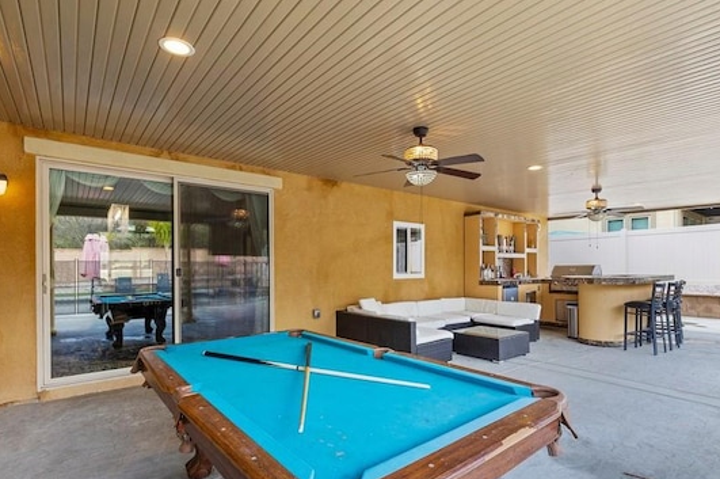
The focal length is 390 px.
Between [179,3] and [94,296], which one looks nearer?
[179,3]

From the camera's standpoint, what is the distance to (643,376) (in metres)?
4.35

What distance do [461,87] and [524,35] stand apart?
2.26 feet

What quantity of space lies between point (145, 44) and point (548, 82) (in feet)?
8.81

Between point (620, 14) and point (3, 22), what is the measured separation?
3314mm

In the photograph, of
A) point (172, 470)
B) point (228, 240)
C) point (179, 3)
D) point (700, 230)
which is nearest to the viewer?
point (179, 3)

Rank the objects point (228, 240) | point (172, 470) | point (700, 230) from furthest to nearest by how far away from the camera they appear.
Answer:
point (700, 230), point (228, 240), point (172, 470)

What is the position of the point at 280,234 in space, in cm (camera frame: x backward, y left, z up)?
(-544, 111, 6)

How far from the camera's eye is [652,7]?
2.06 metres

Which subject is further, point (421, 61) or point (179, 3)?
point (421, 61)

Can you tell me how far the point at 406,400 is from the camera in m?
1.66

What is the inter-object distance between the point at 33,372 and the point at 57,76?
2.78 metres

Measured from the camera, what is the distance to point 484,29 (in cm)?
225

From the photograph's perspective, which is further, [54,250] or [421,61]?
[54,250]

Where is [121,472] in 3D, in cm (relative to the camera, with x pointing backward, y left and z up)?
(-240, 150, -147)

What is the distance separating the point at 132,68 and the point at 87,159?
1.86 m

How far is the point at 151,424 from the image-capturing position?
10.3 feet

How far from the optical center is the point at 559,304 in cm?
779

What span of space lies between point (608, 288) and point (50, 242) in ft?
24.2

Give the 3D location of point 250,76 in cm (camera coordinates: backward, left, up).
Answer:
(-284, 78, 114)

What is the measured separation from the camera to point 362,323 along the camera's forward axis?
530cm

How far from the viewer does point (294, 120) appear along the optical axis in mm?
3677

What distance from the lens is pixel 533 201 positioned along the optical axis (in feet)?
25.4
